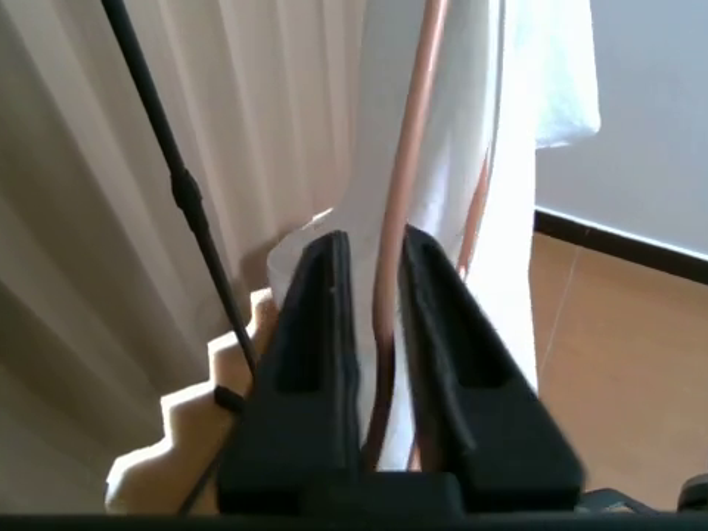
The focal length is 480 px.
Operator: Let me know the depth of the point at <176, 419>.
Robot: 127.8 centimeters.
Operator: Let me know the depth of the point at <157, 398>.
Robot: 114.4 centimeters.
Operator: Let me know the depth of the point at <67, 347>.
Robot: 82.7 centimeters.
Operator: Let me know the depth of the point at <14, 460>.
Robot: 84.3 centimeters.
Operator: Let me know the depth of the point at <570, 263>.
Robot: 154.7 centimeters.
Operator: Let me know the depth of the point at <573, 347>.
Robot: 134.8 centimeters.
